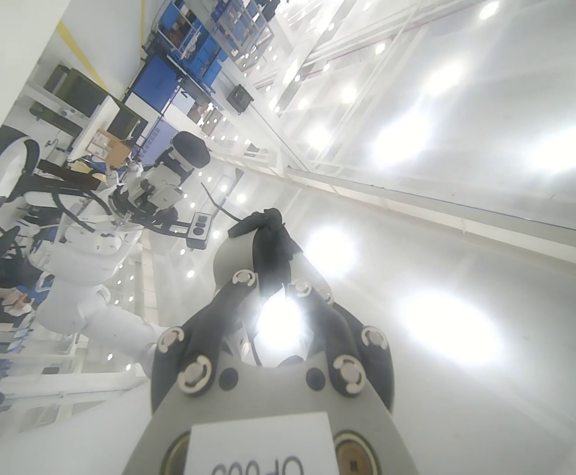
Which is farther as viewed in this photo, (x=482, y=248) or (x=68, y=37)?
(x=482, y=248)

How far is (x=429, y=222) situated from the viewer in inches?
141.57

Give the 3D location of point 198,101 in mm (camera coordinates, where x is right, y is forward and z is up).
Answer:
(-2060, 5243, 3503)

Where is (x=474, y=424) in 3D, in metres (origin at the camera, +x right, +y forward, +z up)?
(2.497, 2.532, -2.383)

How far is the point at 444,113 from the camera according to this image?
3.570 metres

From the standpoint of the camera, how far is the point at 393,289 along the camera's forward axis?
3.626 meters

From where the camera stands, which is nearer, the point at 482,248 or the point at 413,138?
the point at 482,248

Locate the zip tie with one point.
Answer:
[219,206]

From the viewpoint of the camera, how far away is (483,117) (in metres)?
3.166

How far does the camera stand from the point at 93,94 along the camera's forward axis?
86.50 inches

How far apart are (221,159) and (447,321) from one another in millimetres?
7180

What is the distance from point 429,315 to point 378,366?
13.573 ft

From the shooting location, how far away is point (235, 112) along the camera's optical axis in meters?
5.077

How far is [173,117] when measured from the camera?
17.338 feet

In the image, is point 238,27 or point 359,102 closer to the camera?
point 238,27

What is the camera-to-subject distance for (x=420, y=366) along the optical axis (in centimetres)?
306.9

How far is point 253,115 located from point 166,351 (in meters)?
5.937

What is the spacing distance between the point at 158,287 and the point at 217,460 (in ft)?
24.518
